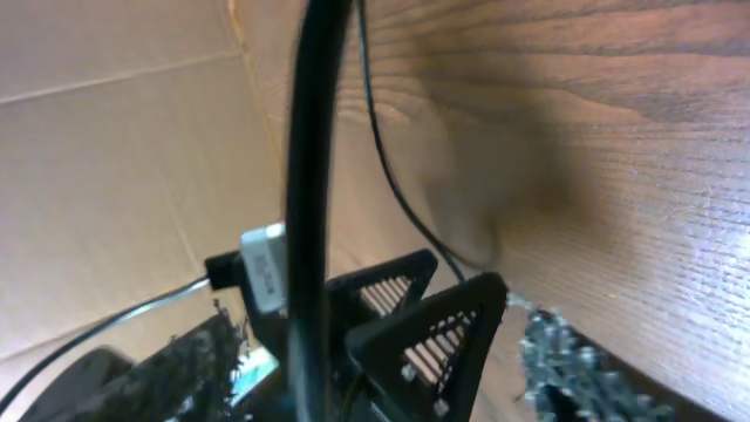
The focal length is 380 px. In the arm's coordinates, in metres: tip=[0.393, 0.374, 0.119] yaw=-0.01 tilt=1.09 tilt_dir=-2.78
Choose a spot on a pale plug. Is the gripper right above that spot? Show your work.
Pale plug: at (264, 276)
Spot straight below the gripper: (670, 190)
Error right in the picture ≈ -0.086 m
Error up in the picture ≈ -0.063 m
Picture right, in the arm's axes = (cos(yaw), sin(yaw)) = (cos(-0.01), sin(-0.01)) = (1.000, -0.010)
Picture up, in the arm's axes = (-sin(yaw), cos(yaw)) = (0.010, 1.000)
Move = error right × picture right + error up × picture up = -0.086 × (1.000, -0.010) + (-0.063) × (0.010, 1.000) = (-0.087, -0.062) m
Goal = tip + move = (0.393, 0.374) + (-0.087, -0.062) = (0.306, 0.312) m
Length of the move = √((-0.087)² + (-0.062)²) = 0.107 m
Lined up (within 0.02 m)? 0.107 ≥ 0.02, so no
